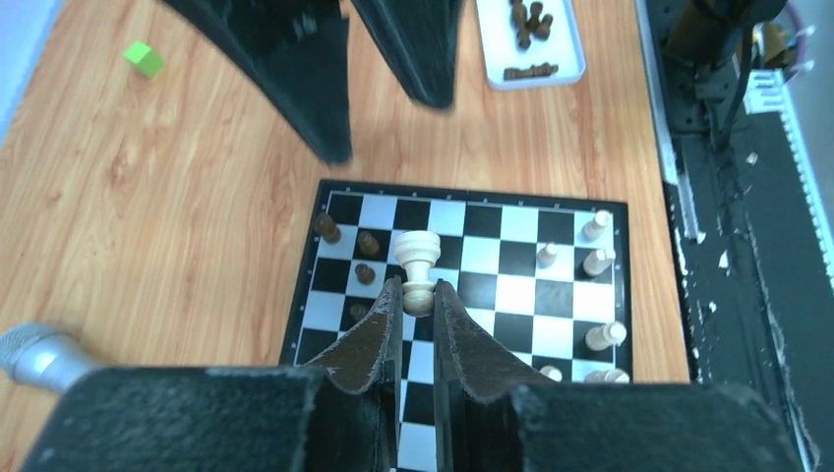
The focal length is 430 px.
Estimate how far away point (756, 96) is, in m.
0.416
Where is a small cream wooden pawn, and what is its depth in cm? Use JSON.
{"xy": [595, 226], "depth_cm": 34.7}
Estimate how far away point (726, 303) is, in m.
0.356
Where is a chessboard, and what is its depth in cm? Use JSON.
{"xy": [537, 305], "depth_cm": 35.1}
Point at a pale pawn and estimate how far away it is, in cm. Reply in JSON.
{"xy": [600, 258], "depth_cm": 32.5}
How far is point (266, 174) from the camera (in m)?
0.432
